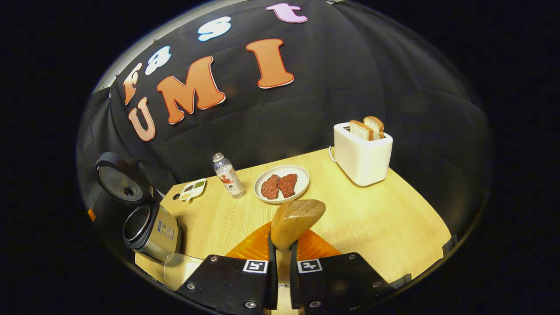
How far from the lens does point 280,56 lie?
1.355 ft

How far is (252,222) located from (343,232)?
0.241m

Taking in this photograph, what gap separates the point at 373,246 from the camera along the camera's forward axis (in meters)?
0.185

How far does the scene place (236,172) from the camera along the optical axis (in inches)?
25.48

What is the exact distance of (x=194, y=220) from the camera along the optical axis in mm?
398

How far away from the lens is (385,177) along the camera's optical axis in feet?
1.117

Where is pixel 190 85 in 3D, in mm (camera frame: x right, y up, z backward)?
(-409, 382, -443)

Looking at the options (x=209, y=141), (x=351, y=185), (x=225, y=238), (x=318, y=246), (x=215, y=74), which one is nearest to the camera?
(x=318, y=246)

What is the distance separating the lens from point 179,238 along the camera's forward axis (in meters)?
0.277

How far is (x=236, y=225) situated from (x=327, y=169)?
1.190 ft

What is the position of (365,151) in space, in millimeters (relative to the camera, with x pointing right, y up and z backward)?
(199, 25, -288)

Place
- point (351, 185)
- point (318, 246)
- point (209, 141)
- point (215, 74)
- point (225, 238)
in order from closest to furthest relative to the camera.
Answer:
1. point (318, 246)
2. point (225, 238)
3. point (351, 185)
4. point (215, 74)
5. point (209, 141)

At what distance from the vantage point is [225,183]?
433mm

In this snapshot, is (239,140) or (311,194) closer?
(311,194)

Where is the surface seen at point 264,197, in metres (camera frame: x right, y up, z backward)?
(-0.051, -0.133, -0.430)

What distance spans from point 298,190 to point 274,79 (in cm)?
48.0

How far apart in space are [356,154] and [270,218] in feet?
0.976

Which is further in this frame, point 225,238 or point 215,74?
point 215,74

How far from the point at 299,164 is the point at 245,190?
240 mm

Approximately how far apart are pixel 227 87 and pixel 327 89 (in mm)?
416

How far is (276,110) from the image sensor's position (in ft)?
1.792

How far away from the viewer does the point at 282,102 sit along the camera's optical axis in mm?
529

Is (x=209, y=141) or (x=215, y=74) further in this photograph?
(x=209, y=141)
